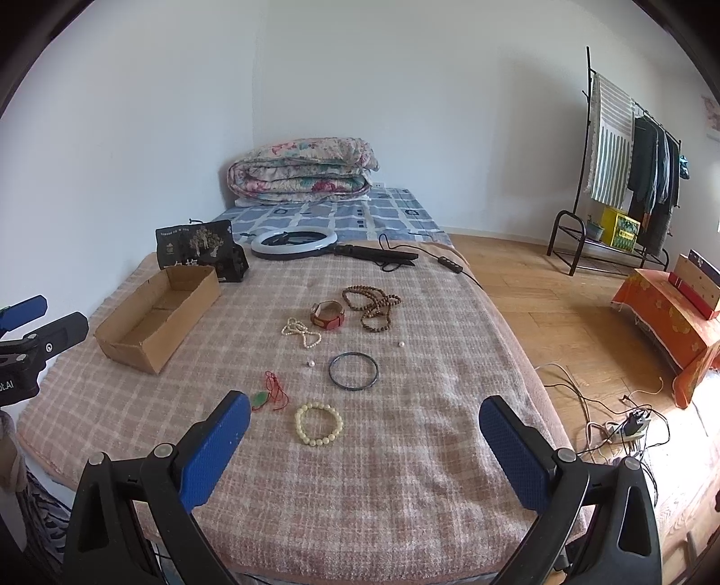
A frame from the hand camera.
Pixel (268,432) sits 0.296 metres from the camera.
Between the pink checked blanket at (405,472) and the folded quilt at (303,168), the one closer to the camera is the pink checked blanket.
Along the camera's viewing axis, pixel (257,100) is 1.293 metres out.
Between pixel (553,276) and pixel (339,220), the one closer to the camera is pixel (339,220).
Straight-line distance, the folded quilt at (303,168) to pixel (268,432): 1.228 metres.
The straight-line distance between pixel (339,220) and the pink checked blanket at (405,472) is 0.942 metres.
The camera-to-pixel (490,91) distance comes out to 1.246 metres.
